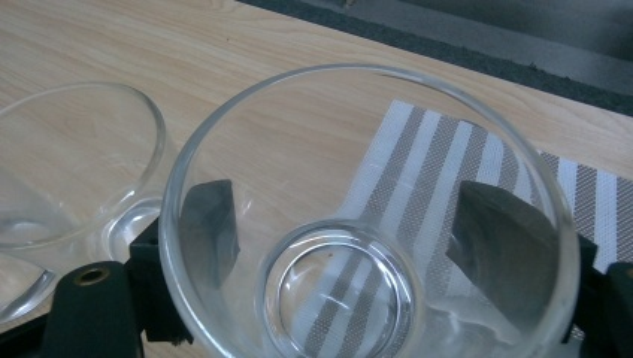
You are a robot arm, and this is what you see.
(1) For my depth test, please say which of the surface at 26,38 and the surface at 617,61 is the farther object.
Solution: the surface at 617,61
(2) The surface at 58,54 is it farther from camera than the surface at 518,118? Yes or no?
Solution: yes
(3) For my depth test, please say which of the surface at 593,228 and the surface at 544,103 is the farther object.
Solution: the surface at 544,103
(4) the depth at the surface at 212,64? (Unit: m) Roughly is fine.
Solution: 0.27 metres
